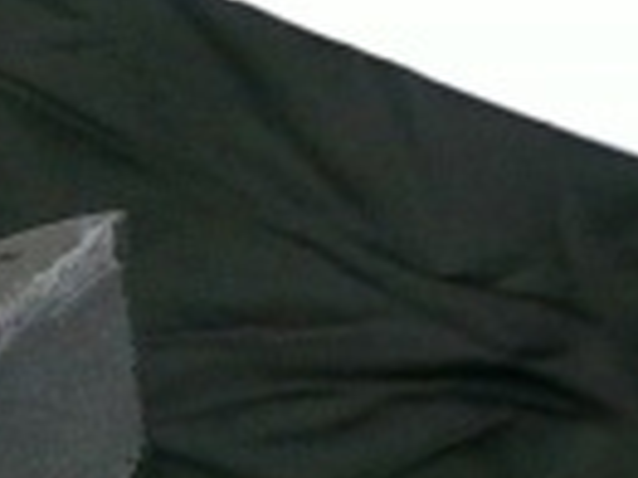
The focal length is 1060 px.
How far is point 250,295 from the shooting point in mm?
195

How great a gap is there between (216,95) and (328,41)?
27 millimetres

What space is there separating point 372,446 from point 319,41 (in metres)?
0.089

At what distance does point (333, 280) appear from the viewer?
7.82 inches

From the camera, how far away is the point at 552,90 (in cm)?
23.7

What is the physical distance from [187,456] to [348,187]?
0.201 feet

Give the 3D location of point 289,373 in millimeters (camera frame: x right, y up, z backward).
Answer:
(-4, -23, -187)

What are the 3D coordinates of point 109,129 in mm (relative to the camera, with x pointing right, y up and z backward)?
(-37, 21, -208)

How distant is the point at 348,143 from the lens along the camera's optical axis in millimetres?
216

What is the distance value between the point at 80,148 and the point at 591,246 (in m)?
0.098

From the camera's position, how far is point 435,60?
0.775 feet

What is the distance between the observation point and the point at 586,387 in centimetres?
19.2

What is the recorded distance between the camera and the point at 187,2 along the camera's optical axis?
0.223m

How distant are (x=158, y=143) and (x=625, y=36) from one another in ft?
0.382

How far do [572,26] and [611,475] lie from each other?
11.5 cm

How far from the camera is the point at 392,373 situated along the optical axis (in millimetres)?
189

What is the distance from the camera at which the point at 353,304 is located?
0.196 metres

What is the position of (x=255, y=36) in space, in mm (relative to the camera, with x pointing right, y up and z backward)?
(-12, 41, -223)
